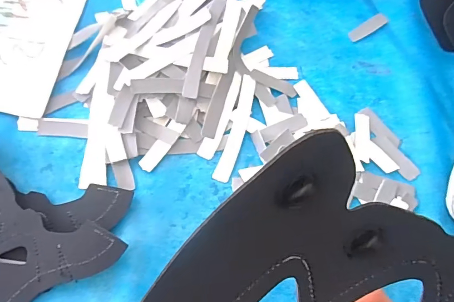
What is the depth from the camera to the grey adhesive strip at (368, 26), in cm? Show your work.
Opposite edges: (349, 39), (386, 16)
Real size across the line of sight ≈ 4.4 cm
Apparent size = √((386 - 349)² + (39 - 16)²) = 44 px
Focal length ≈ 350 px
Distance = focal length × real size / apparent size = 350 × 4.4 / 44 = 35.0 cm
